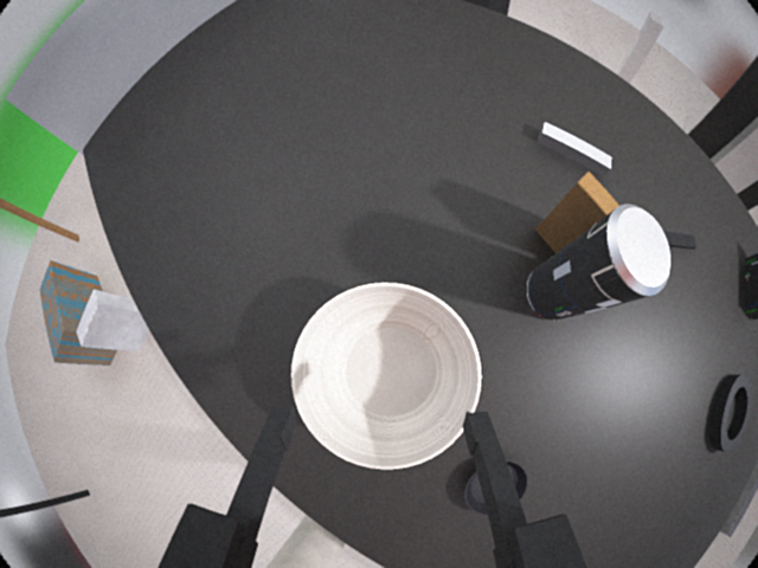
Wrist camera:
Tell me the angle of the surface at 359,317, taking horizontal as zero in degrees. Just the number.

62

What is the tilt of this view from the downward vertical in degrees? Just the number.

14

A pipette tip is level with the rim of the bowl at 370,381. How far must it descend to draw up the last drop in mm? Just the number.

56

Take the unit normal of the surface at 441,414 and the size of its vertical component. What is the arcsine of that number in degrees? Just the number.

26

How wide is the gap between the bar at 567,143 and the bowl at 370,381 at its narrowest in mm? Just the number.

237

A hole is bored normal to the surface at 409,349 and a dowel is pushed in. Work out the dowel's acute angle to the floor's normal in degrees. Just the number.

0

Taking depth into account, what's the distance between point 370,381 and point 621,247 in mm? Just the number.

205

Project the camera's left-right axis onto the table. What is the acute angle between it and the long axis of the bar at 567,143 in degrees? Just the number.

26

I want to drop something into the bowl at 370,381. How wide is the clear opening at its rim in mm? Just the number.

123

